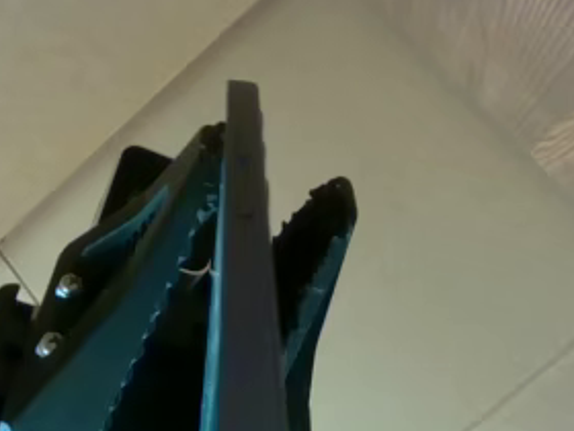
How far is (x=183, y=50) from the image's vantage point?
881mm

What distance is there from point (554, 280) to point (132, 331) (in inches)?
37.68

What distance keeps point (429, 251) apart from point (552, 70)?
1.365 ft

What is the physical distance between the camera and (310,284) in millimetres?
154

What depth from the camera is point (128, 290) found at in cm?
13.9

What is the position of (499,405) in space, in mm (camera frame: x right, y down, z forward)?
(316, 284, 995)

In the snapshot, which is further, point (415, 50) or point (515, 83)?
point (415, 50)

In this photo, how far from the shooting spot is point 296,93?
39.17 inches

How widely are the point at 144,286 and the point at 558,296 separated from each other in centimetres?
96.3

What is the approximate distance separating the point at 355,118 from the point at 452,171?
0.520ft

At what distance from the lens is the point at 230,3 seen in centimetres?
85.2

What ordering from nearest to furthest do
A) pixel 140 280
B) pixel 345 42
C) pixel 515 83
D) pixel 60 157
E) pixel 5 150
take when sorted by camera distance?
pixel 140 280, pixel 515 83, pixel 5 150, pixel 60 157, pixel 345 42

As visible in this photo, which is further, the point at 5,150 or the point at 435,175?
the point at 435,175

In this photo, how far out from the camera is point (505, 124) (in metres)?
0.848

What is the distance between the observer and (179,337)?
0.195 metres

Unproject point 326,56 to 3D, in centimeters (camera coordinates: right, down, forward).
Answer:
(5.6, -23.0, 99.3)

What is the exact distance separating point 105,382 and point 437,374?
3.009ft

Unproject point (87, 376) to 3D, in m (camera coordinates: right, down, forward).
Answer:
(-0.044, 0.035, 0.140)

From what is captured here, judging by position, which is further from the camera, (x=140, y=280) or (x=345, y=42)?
(x=345, y=42)

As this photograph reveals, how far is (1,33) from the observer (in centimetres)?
59.6

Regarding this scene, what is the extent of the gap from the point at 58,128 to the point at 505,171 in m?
0.613

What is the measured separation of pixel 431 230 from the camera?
992 mm

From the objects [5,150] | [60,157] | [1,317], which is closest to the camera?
[1,317]
